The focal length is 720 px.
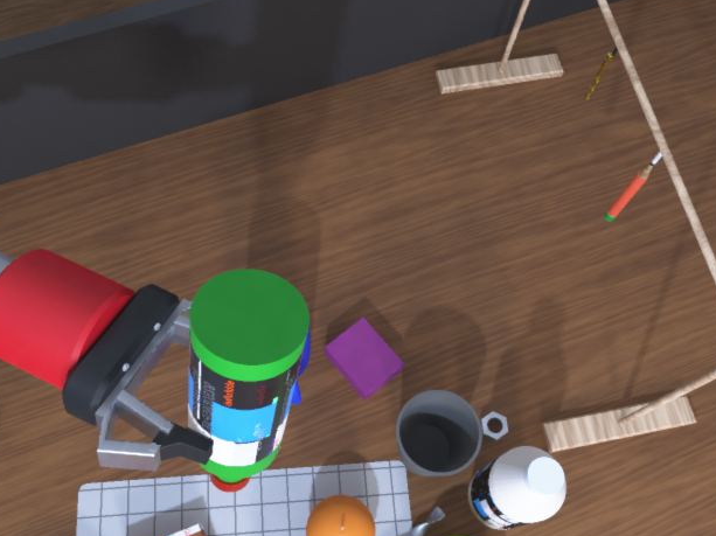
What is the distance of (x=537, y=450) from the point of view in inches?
24.90

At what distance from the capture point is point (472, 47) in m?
0.955

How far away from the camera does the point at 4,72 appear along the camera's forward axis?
69.5 centimetres

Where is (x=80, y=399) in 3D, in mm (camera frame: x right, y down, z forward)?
(-159, 76, 405)

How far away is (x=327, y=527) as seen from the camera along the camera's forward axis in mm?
646

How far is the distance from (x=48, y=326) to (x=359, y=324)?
0.395 m

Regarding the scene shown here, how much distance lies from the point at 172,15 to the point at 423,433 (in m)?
0.491

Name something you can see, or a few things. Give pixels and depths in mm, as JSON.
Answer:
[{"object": "pen", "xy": [628, 193], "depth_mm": 661}, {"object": "cup", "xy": [438, 433], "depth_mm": 742}, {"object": "block", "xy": [363, 359], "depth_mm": 747}, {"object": "bottle", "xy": [243, 369], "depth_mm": 348}]

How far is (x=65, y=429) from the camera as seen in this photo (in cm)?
72.6

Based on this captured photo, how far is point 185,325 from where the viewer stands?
45.3 centimetres

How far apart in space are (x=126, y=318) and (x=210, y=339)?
111 mm

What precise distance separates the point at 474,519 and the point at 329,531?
160mm

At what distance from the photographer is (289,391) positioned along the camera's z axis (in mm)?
392

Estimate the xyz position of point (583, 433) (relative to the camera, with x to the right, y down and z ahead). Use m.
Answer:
(0.234, 0.172, 0.744)

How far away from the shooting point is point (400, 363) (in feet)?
2.451
